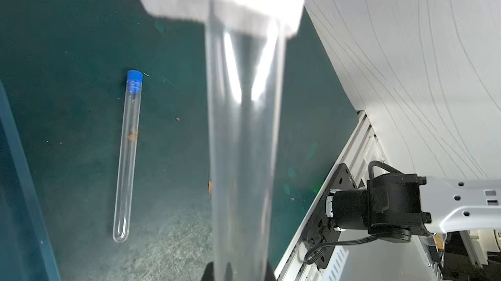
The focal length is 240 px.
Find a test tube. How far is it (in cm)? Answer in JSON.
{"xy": [133, 90], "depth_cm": 25.4}
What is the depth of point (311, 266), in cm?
38.1
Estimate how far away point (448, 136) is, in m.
0.55
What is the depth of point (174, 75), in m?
0.30
